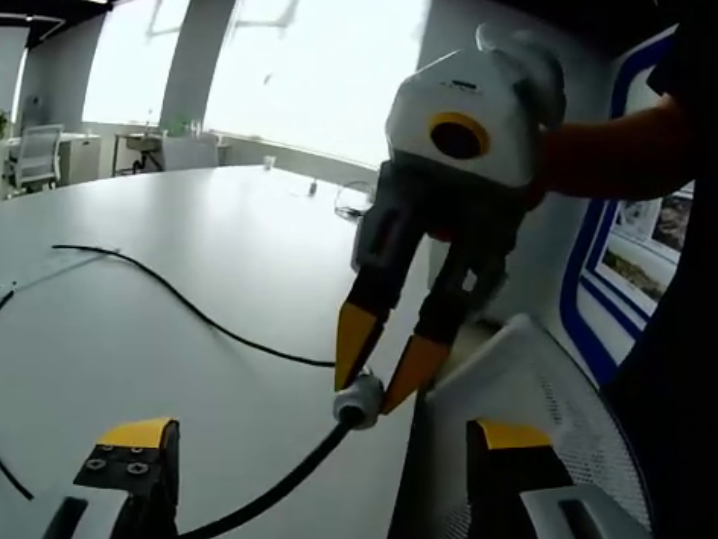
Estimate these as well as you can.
Is pixel 493,218 more than 0.2 metres from where the picture was taken? (yes/no)
Answer:
no
At what distance from the camera does pixel 359,255 appear in m? Digits only.
Answer:
0.18
What's the depth of pixel 285,84 in this frame in m? Digits only.
Answer:
2.45
What's the 3D distance pixel 493,218 to pixel 219,108 in m? Digits only.
Answer:
3.21
camera to pixel 219,108 longer than camera to pixel 451,116? (yes/no)
Answer:
yes
